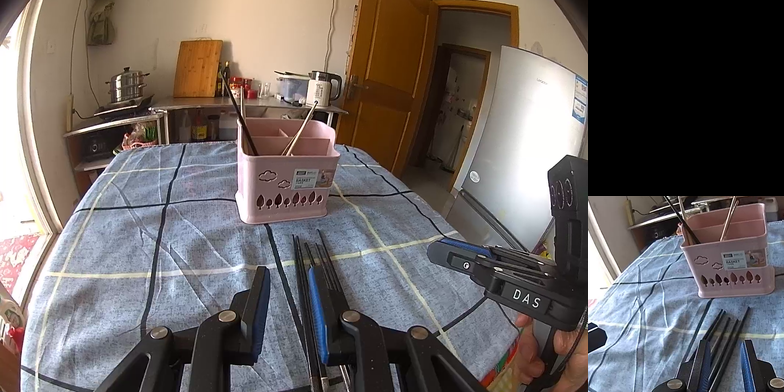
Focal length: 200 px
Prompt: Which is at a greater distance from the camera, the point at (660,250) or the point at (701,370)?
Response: the point at (660,250)

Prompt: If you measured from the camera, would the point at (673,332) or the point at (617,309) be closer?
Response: the point at (673,332)

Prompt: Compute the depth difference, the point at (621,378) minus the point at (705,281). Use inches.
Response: about -3.2 inches

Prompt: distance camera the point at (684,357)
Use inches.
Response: about 11.0 inches

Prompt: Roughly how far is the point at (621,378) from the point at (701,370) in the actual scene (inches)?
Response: about 9.7 inches

